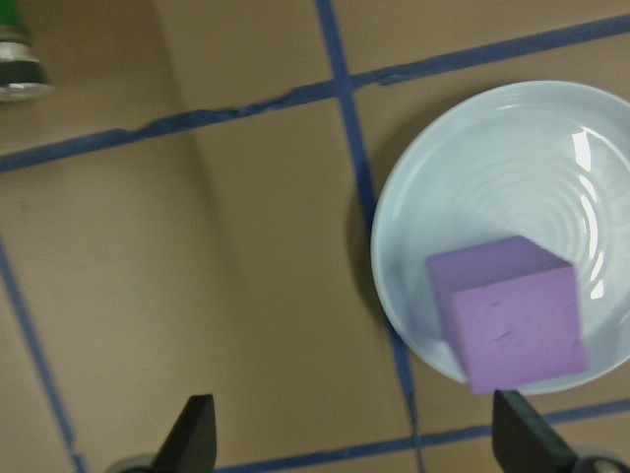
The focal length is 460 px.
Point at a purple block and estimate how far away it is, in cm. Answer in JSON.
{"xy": [506, 295], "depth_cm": 23.1}
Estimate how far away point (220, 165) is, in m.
0.28
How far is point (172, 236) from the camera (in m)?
0.29
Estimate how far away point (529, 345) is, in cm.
23.4
